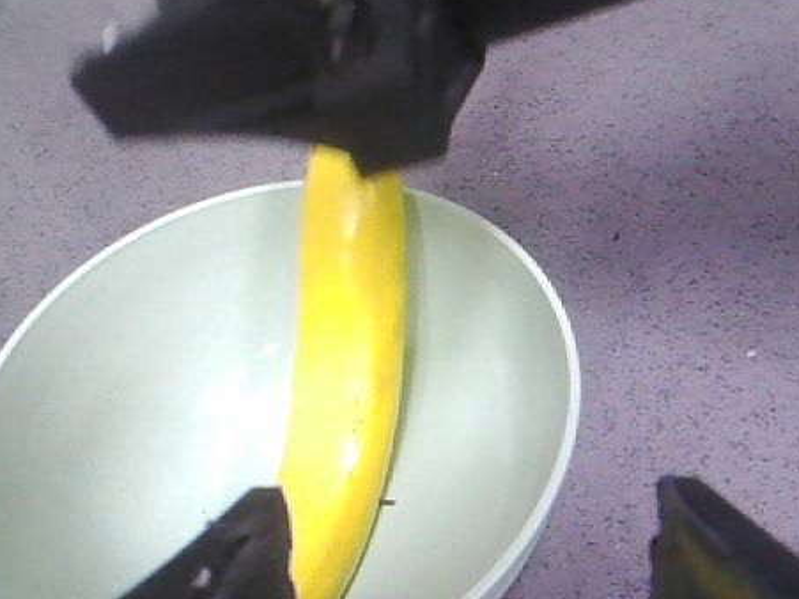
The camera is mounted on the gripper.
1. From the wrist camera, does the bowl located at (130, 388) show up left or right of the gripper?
left
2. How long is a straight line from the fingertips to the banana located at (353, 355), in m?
0.205 metres
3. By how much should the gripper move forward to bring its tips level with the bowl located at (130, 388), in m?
0.214 metres
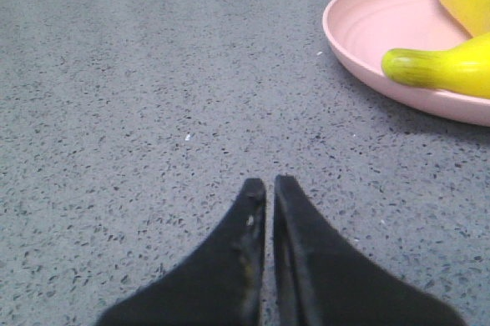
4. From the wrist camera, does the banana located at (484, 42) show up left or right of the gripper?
right
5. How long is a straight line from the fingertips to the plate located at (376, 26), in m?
0.231 metres
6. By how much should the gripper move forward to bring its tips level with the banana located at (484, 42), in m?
0.094 metres
